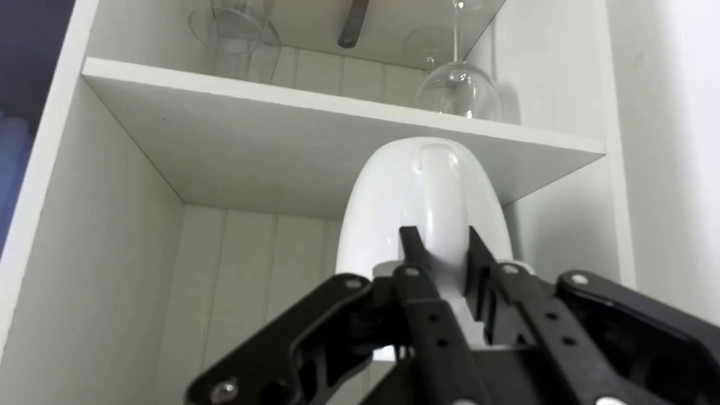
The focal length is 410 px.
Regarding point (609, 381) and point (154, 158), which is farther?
point (154, 158)

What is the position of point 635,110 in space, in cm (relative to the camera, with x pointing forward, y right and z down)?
(49.8, 33.0, -11.4)

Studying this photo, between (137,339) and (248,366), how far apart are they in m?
0.359

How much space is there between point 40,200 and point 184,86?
9.8 cm

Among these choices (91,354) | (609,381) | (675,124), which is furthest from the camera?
(675,124)

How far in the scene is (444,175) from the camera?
169 mm

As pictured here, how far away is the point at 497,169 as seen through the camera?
1.111 ft

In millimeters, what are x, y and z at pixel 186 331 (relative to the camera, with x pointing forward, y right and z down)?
(464, -197, 142)

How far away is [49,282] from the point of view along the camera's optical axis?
0.228m

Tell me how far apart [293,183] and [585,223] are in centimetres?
25.5

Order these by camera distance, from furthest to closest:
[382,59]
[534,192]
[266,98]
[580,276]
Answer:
[382,59] > [534,192] > [266,98] > [580,276]

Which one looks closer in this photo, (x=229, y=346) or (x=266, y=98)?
(x=266, y=98)

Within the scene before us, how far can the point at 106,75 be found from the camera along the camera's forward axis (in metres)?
0.240

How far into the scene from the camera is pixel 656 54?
0.485 metres

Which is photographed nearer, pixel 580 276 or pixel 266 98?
pixel 580 276

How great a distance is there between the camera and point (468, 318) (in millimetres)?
149

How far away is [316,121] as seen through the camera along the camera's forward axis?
0.912ft

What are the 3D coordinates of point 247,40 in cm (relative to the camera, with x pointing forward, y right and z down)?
(42.9, -11.9, -17.1)

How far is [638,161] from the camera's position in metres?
0.481

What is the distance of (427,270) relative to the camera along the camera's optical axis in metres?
0.127

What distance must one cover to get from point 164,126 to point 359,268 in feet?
0.661

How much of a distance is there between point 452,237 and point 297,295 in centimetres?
37.9

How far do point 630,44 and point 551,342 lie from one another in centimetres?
58.1
